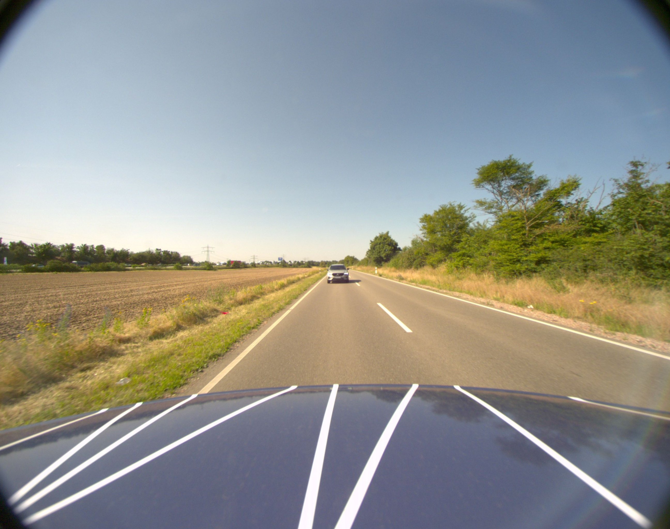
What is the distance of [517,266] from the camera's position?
12.5 metres

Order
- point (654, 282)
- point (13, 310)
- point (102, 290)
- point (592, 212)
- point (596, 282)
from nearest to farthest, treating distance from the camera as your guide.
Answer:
point (654, 282) → point (596, 282) → point (592, 212) → point (13, 310) → point (102, 290)

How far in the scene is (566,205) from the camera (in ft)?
38.4

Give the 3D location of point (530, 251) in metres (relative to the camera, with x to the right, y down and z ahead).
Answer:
(9.16, -0.73, 11.10)

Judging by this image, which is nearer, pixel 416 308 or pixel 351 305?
pixel 416 308

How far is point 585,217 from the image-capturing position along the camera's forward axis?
9.88m

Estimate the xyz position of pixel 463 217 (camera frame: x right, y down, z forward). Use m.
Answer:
(11.10, -4.34, 20.57)

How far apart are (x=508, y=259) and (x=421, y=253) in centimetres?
1428

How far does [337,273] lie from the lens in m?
19.6

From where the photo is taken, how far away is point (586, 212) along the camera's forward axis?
34.8 ft

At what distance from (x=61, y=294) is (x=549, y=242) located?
98.6 ft

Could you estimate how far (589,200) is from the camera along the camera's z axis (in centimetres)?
1018

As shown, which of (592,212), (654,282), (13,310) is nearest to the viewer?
(654,282)

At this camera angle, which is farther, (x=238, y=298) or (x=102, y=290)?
(x=102, y=290)

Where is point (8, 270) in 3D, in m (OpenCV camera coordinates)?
(-75.46, 0.77, 54.22)

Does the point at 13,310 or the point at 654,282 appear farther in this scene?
the point at 13,310

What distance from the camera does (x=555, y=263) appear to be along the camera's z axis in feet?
32.9

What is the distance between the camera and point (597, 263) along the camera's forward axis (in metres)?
8.56

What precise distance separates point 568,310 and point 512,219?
22.7 ft

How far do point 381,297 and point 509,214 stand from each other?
792cm

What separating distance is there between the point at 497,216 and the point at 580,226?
3.37 meters

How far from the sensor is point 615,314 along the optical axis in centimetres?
567

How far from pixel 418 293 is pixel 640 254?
7504mm
